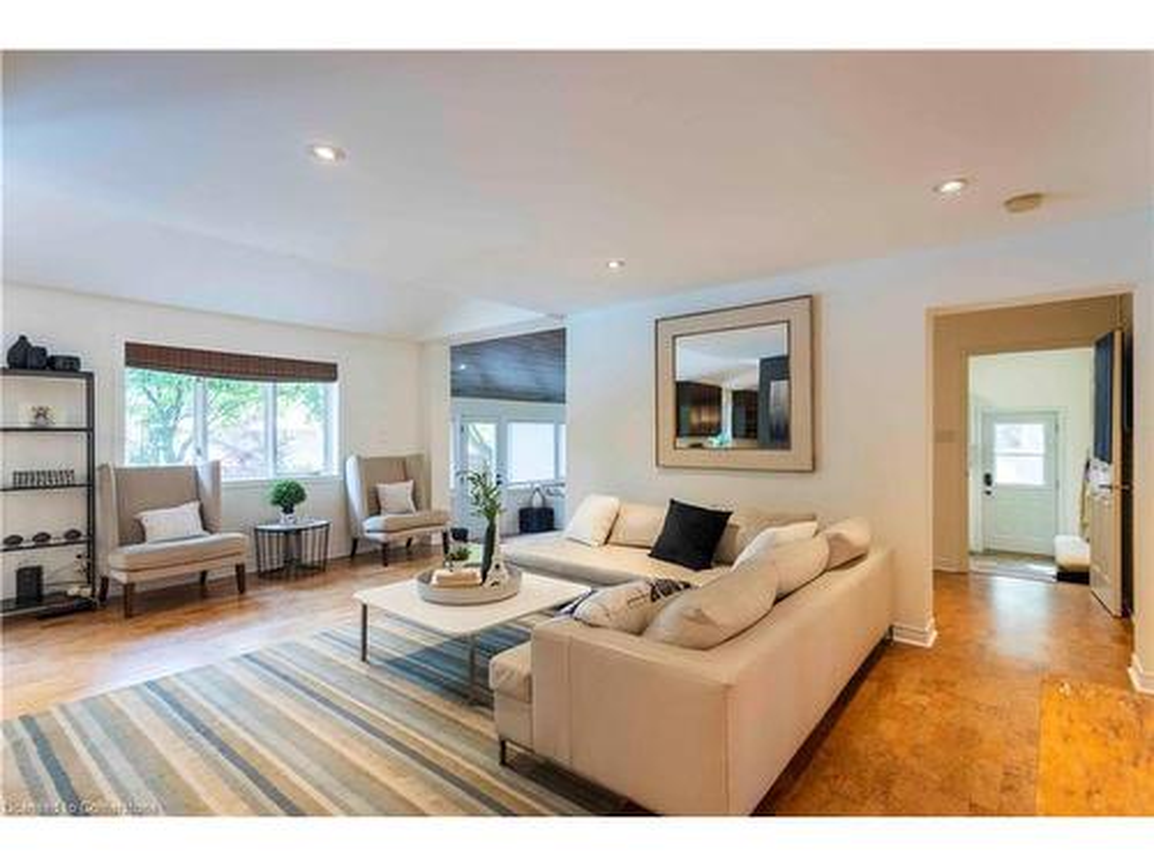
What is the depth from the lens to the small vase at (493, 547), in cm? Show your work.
Edge pixels: (496, 518), (490, 583)
True span across the view: about 35.9 cm
Span in pixels = sqrt((496 - 490)^2 + (583 - 518)^2) = 65 px
Focal length: about 580 px
Distance = focal length * true span / span in pixels = 580 * 35.9 / 65 = 320.3 cm
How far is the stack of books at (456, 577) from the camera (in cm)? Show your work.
Edge pixels: (430, 578), (481, 576)
True span across the view: about 26.6 cm
Span in pixels = sqrt((481 - 430)^2 + (578 - 576)^2) = 51 px
Distance = focal length * true span / span in pixels = 580 * 26.6 / 51 = 302.5 cm
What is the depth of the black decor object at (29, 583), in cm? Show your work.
Edge pixels: (29, 565), (29, 606)
True span across the view: about 28.5 cm
Span in pixels = 606 - 565 = 41 px
Distance = focal length * true span / span in pixels = 580 * 28.5 / 41 = 403.2 cm
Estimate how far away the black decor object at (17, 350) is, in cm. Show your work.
Edge pixels: (20, 334), (20, 369)
True span across the view: about 23.8 cm
Span in pixels = 369 - 334 = 35 px
Distance = focal length * true span / span in pixels = 580 * 23.8 / 35 = 394.4 cm
